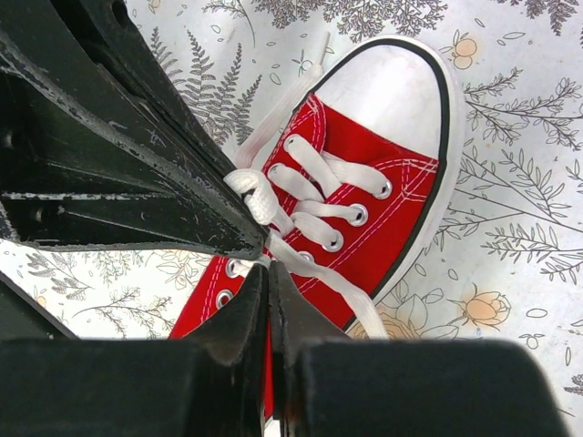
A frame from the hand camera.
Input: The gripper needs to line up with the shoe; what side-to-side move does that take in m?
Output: Right 0.035 m
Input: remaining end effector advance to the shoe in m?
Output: 0.040 m
